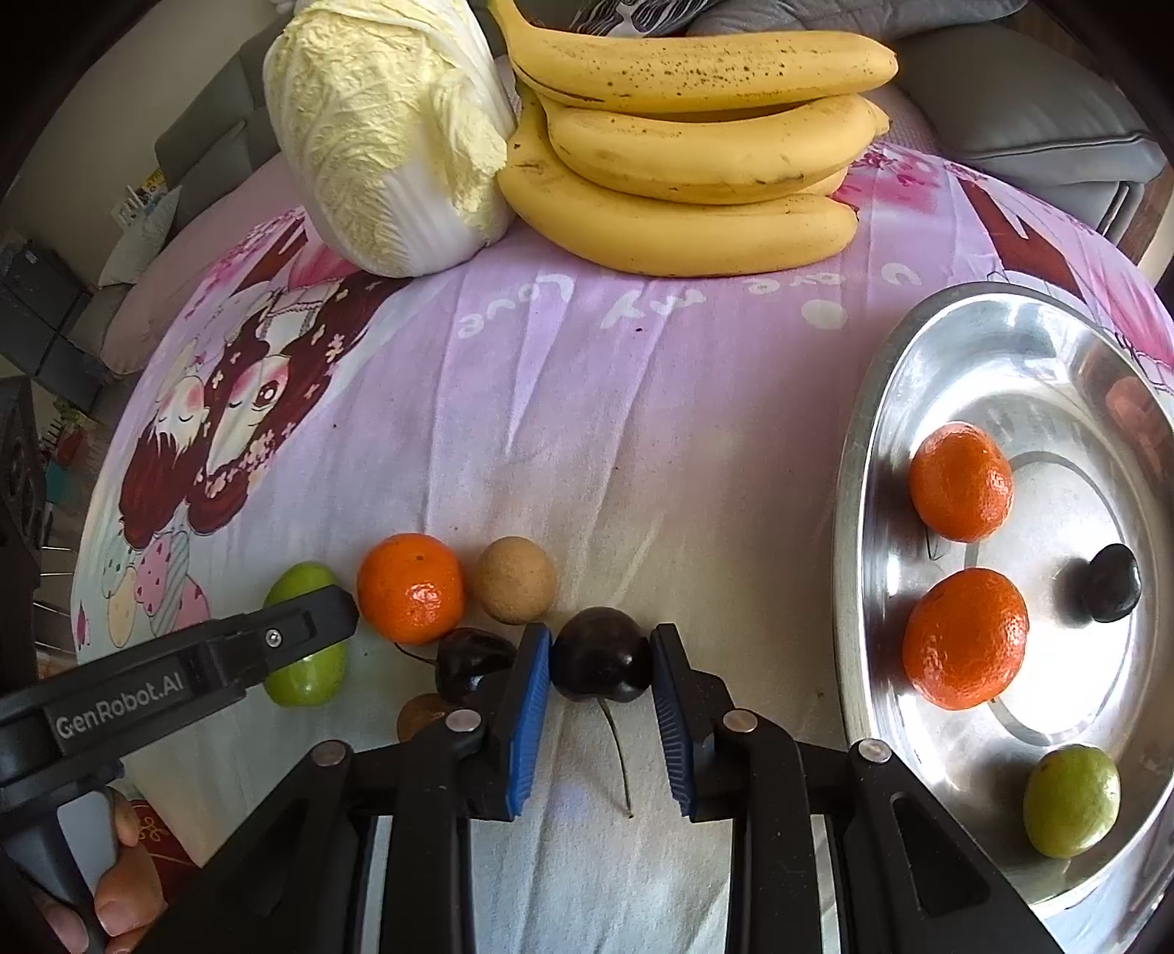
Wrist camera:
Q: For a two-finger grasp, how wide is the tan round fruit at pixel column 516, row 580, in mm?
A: 27
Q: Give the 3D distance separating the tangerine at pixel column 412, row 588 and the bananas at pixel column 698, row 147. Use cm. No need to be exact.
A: 19
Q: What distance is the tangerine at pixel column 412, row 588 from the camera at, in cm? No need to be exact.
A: 13
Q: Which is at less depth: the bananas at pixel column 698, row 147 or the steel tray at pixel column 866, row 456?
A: steel tray
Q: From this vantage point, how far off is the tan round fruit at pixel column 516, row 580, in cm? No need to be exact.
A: 13
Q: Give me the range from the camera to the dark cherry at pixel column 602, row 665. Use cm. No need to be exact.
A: 11
